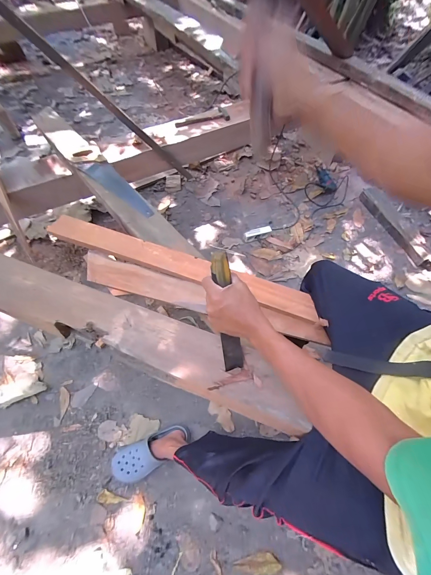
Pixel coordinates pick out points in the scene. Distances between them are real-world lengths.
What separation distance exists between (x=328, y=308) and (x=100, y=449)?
3.069ft

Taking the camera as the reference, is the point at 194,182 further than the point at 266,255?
Yes

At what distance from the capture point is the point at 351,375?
47.6 cm

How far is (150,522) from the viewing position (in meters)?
0.831

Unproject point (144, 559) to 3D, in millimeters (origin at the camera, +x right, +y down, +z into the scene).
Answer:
(-218, 838, 788)

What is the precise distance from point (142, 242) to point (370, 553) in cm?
77.1

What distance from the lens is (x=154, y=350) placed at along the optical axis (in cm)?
51.7

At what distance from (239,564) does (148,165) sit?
1.567 metres

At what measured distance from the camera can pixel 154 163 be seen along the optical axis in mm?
1256

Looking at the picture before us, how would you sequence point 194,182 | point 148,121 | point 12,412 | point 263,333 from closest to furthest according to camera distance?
point 263,333 → point 12,412 → point 194,182 → point 148,121

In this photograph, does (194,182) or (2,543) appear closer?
(2,543)

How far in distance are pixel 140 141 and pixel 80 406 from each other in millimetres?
1182

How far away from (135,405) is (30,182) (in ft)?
3.383

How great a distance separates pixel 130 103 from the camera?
223.1 cm

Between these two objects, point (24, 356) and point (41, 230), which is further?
point (41, 230)

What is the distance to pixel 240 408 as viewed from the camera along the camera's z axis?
50.6cm

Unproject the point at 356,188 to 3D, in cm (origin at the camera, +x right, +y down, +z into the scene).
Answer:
(89.6, -63.1, 162.8)

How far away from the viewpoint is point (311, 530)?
1.420ft

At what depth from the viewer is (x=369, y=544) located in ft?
1.191

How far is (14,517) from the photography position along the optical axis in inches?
32.47

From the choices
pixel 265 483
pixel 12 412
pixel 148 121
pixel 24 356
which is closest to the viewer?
pixel 265 483

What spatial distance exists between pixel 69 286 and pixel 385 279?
4.617ft

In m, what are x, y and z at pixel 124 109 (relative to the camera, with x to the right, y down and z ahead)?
(-0.784, -1.525, 2.189)
